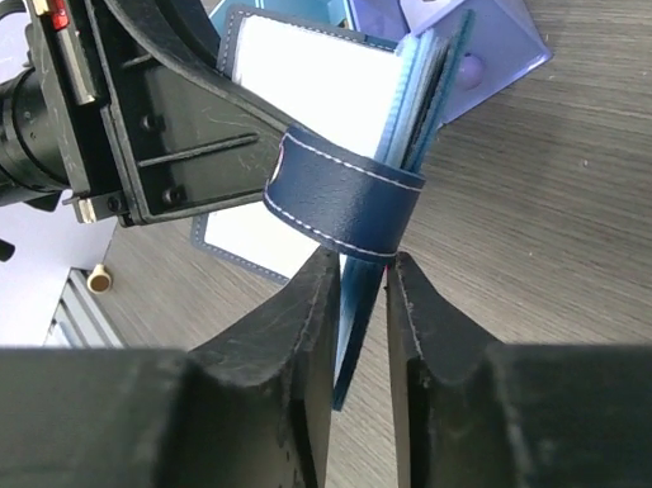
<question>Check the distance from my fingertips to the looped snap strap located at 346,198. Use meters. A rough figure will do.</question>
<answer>roughly 0.03 meters</answer>
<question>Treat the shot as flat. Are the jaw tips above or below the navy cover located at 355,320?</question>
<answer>above</answer>
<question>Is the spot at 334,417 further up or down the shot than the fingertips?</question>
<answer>down</answer>
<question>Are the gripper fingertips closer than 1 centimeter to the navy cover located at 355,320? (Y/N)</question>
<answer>N</answer>
